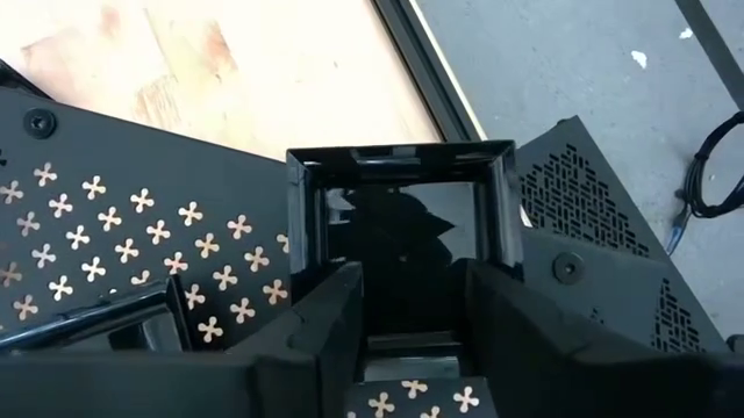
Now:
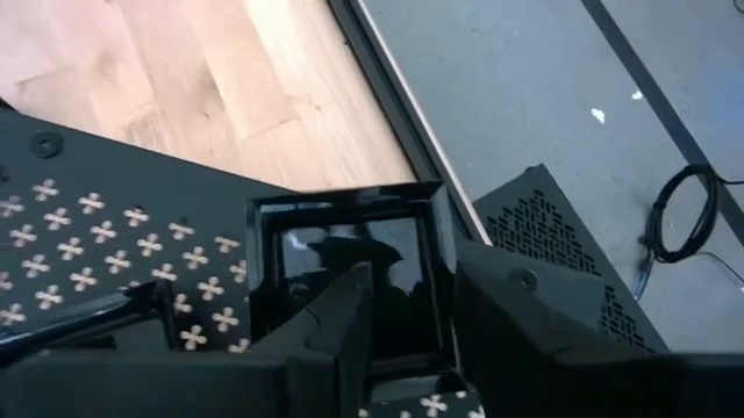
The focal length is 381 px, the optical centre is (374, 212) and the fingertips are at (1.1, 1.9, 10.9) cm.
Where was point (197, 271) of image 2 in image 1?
[209, 259]
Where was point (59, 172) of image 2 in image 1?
[57, 154]
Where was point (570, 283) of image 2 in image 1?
[621, 269]
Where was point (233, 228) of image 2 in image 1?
[245, 211]
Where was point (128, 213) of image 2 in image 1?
[134, 198]
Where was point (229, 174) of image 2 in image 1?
[241, 153]
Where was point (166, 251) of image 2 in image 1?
[176, 238]
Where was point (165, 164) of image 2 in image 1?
[170, 142]
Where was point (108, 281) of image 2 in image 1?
[119, 271]
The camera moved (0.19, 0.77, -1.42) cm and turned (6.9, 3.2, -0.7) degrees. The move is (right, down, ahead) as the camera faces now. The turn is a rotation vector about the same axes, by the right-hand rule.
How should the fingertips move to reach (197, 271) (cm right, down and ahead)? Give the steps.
Match in image 1: (209, 259)
Lens distortion: small
Corrected for the turn = (209, 259) rotated by (-6.9, -3.2, 0.7) degrees = (178, 306)
Disparity in y = 306 - 271 = 35 px
Pixels from centre = 306 - 212 = 94 px
Depth = (focal length · move down - pixels from centre · move ahead) / disparity = (381 · 0.77 - 94 · (-1.42)) / 35 = (293.37 - (-133.48)) / 35 = 426.85 / 35 = 12.2 cm
Right of the camera = (x - centre x) · depth / focal length = (197 - 374) · 12.2 / 381 = -5.7 cm
Down from the camera = (y - centre y) · depth / focal length = (271 - 212) · 12.2 / 381 = 1.9 cm
From the fingertips = (right, down, depth) - fingertips = (-5.7, 1.9, 12.2) - (1.1, 1.9, 10.9) = (-6.8, 0.0, 1.3) cm
Between the fingers? no
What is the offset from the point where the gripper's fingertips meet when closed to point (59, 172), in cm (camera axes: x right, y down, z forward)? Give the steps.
Match in image 1: (57, 154)
Lens distortion: small
Corrected for the turn = (57, 154) rotated by (-6.9, -3.2, 0.7) degrees = (24, 194)
Disparity in x = 24 - 59 = -35 px
Pixels from centre = 24 - 374 = -350 px
Depth = (focal length · move right - pixels from centre · move ahead) / disparity = (381 · 0.19 - (-350) · (-1.42)) / (-35) = (72.39 - 497) / (-35) = -424.61 / (-35) = 12.1 cm
Right of the camera = (x - centre x) · depth / focal length = (59 - 374) · 12.1 / 381 = -10.0 cm
Down from the camera = (y - centre y) · depth / focal length = (172 - 212) · 12.1 / 381 = -1.3 cm
From the fingertips = (right, down, depth) - fingertips = (-10.0, -1.3, 12.1) - (1.1, 1.9, 10.9) = (-11.1, -3.2, 1.2) cm
Between the fingers? no
